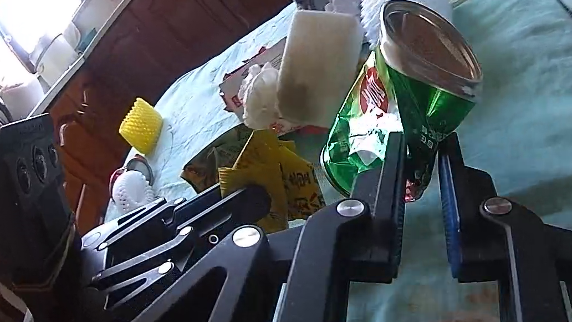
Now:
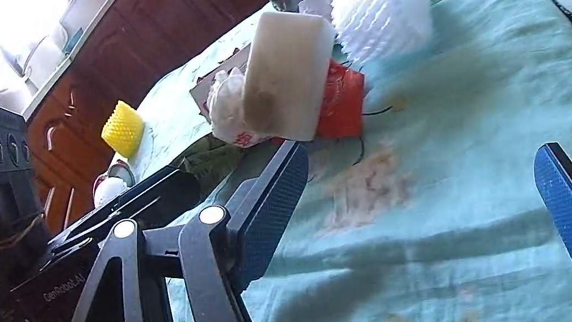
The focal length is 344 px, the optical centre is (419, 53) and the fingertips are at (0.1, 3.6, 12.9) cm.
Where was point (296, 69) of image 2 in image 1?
[330, 63]
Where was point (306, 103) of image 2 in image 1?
[339, 94]
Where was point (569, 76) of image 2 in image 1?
out of view
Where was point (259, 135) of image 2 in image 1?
[292, 124]
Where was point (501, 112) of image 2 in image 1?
[517, 101]
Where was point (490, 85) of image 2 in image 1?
[507, 79]
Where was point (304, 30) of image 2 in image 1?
[338, 27]
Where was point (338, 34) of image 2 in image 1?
[367, 33]
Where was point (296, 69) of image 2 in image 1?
[330, 62]
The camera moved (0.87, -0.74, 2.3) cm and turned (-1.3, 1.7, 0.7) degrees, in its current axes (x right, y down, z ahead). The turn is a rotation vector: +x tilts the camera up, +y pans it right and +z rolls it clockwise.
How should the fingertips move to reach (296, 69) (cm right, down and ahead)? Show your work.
In image 1: (330, 63)
Lens distortion: too large to triangulate
Depth by eye ~ 20.6 cm
Right of the camera ~ -7.7 cm
Down from the camera ~ 1.0 cm
From the fingertips = (right, down, depth) - fingertips = (-7.7, 1.0, 20.6) - (0.1, 3.6, 12.9) = (-7.8, -2.6, 7.7) cm
Between the fingers? no
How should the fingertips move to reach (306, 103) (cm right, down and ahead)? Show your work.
In image 1: (339, 94)
Lens distortion: too large to triangulate
Depth by eye ~ 20.7 cm
Right of the camera ~ -7.1 cm
Down from the camera ~ 3.2 cm
From the fingertips = (right, down, depth) - fingertips = (-7.1, 3.2, 20.7) - (0.1, 3.6, 12.9) = (-7.2, -0.4, 7.8) cm
Between the fingers? no
